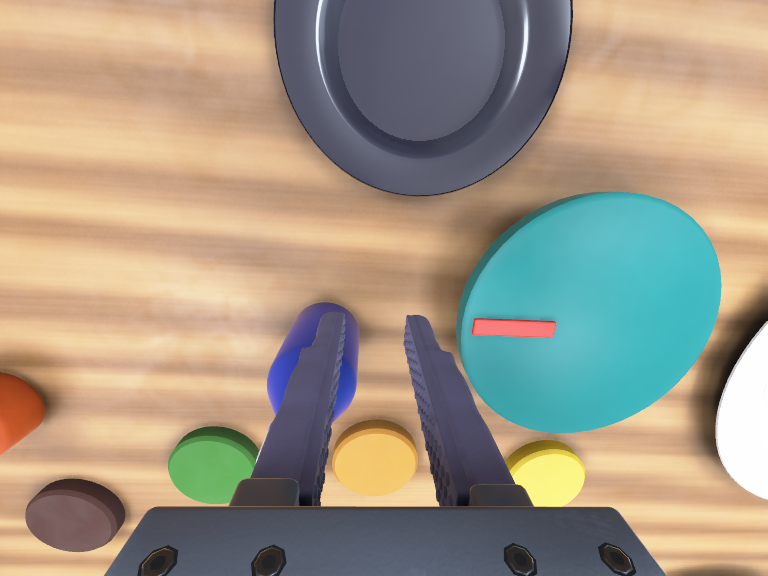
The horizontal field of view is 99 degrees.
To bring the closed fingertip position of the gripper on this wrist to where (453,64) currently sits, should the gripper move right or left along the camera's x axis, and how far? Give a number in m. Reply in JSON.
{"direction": "right", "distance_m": 0.047}

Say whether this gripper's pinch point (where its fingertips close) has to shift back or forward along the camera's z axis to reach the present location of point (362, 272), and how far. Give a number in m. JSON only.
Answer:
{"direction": "forward", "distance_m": 0.077}

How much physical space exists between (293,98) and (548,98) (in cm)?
15.4

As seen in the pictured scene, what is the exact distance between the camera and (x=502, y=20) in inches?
7.60

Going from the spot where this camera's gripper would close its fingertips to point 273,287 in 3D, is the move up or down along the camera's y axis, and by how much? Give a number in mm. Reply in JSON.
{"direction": "up", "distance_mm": 21}

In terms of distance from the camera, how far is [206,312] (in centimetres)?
24.8

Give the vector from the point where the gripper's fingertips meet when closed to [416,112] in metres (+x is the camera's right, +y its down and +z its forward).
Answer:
(0.025, -0.132, 0.040)

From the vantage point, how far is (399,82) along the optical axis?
7.92 inches

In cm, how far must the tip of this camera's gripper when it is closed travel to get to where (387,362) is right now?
11.0

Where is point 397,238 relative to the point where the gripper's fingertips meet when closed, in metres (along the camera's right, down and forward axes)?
(0.015, -0.057, 0.070)

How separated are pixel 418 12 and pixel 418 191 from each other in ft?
0.33

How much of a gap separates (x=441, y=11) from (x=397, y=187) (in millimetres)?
102

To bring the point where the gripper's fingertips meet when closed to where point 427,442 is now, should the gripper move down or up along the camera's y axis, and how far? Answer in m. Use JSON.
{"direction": "down", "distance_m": 0.027}

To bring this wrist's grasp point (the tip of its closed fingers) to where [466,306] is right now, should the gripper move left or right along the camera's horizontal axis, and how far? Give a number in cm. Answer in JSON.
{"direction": "right", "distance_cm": 5.9}

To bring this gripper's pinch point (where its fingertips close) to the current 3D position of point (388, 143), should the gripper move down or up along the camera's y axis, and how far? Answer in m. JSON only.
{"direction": "up", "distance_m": 0.113}

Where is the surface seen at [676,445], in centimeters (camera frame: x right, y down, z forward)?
(28.1, 15.1, 31.3)

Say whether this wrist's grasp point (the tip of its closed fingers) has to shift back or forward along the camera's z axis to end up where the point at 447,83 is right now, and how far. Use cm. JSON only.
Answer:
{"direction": "forward", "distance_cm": 3.6}

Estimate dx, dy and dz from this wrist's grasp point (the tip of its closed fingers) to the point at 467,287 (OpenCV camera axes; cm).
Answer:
(6.1, -2.1, 5.3)

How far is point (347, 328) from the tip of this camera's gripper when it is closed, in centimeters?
5.8

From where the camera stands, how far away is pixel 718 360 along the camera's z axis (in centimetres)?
28.4
